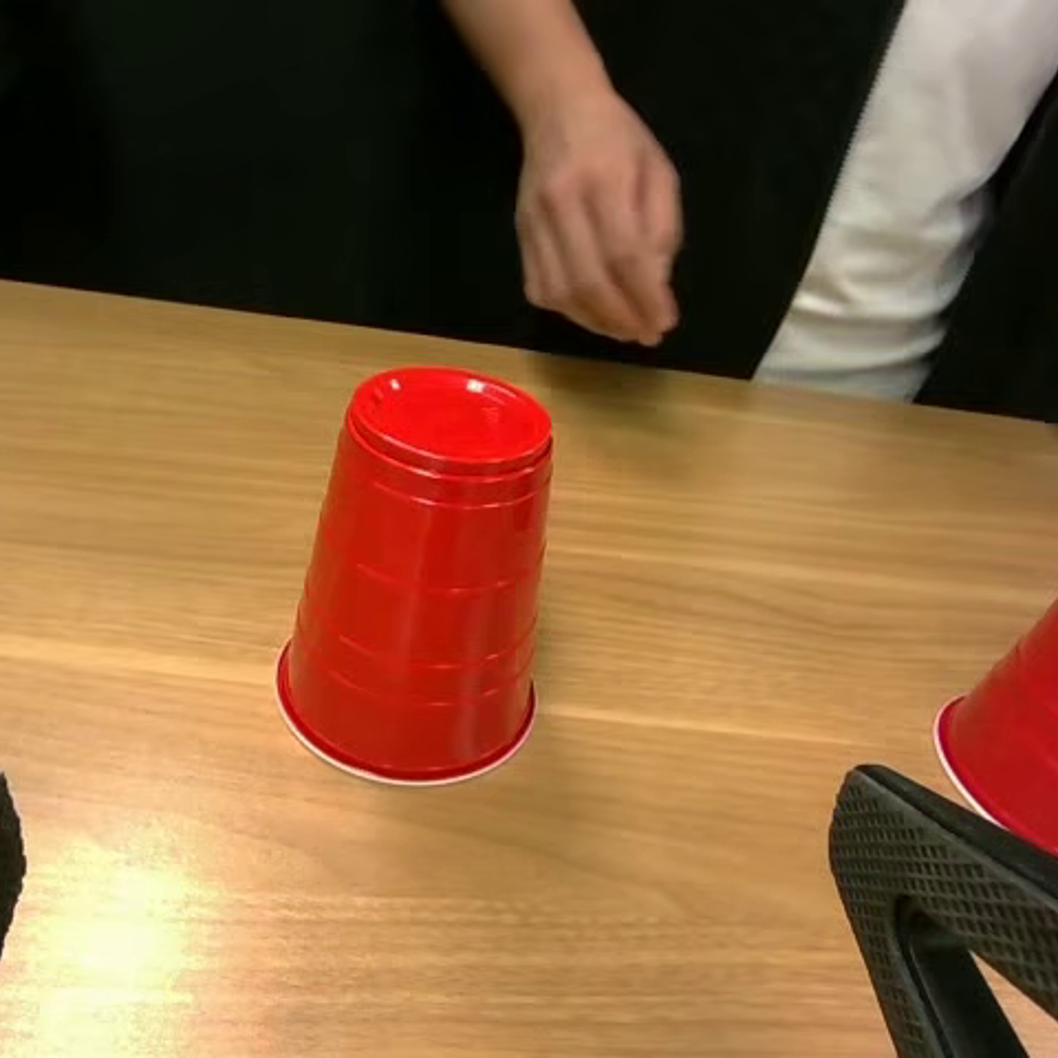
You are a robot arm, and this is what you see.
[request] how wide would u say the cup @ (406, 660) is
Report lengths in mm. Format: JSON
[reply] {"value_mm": 71}
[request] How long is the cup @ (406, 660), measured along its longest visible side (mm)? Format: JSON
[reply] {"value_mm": 132}
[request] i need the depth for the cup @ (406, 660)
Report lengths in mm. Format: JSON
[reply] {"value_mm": 259}
